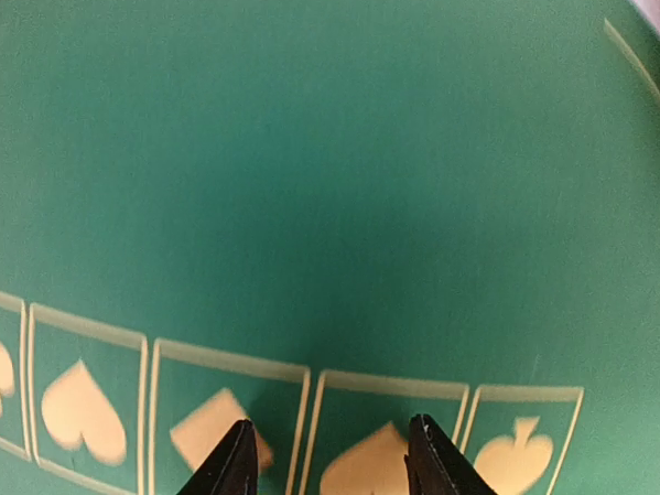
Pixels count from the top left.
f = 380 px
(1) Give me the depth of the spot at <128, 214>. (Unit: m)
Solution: 0.094 m.
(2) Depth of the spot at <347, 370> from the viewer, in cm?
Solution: 9.7 cm.
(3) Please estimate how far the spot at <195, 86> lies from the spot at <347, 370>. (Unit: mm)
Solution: 89 mm.
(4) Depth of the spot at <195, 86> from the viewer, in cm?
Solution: 9.7 cm.
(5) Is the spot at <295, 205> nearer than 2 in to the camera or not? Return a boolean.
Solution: False
